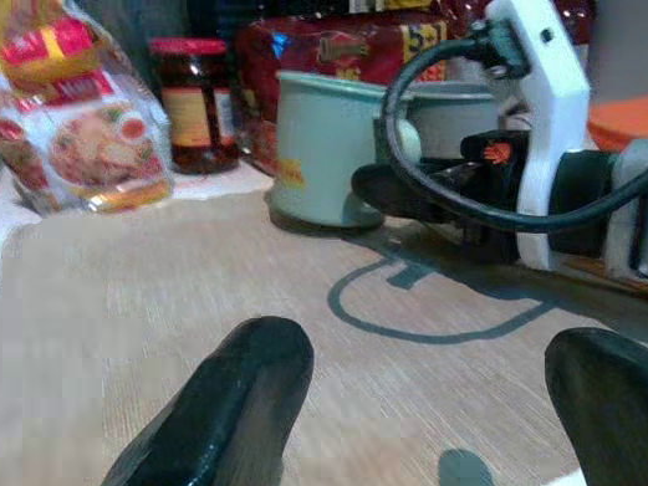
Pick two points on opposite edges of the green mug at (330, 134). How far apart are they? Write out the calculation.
Physical span ≈ 8.2 cm
Edges: (325, 225), (334, 78)
Apparent span = √((334 − 325)² + (225 − 78)²) = 147 px
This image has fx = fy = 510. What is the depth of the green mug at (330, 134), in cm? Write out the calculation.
Depth = focal length × physical span / apparent span = 510 × 8.2 / 147 = 28.4 cm
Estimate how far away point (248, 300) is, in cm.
24.2
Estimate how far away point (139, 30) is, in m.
0.432
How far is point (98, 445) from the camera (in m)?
0.160
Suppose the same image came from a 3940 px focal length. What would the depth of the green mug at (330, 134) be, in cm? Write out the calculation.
Depth = focal length × physical span / apparent span = 3940 × 8.2 / 147 = 219.8 cm
